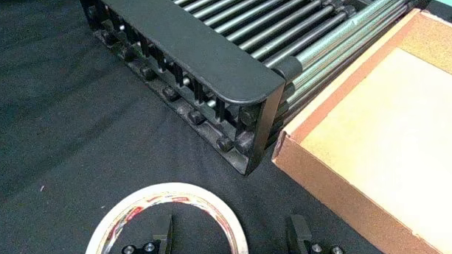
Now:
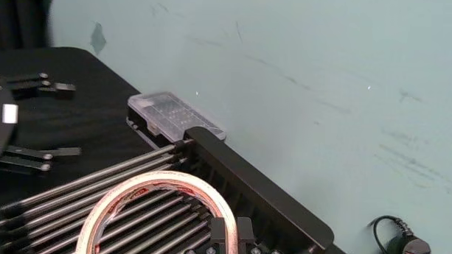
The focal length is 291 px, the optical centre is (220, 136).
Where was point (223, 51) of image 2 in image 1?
out of view
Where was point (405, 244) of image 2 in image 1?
out of view
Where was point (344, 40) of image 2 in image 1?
out of view
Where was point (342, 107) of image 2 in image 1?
out of view
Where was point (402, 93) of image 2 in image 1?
out of view
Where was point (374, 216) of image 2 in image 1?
out of view
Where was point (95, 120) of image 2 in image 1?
out of view
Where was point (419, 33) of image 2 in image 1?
out of view
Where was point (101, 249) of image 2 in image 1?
[195, 13]
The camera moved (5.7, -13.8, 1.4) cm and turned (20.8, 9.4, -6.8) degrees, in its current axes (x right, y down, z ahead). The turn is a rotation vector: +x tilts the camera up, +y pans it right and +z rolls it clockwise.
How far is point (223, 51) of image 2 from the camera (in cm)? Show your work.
Match in image 1: out of view, so can't triangulate
Depth by eye ≈ 44.2 cm
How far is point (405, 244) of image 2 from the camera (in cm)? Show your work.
Match in image 1: out of view, so can't triangulate
Depth by eye ≈ 30.2 cm
